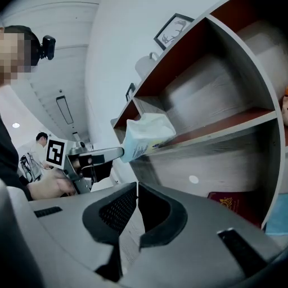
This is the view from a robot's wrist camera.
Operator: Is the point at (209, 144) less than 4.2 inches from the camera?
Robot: Nope.
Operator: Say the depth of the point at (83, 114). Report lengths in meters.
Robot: 2.488 meters.
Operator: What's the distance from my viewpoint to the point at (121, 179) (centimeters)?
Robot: 159.7 centimeters.
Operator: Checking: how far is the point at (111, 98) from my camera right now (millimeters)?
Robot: 676 millimeters.
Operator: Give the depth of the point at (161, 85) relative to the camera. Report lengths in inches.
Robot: 11.1 inches.
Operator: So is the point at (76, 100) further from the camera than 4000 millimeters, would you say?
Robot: Nope.
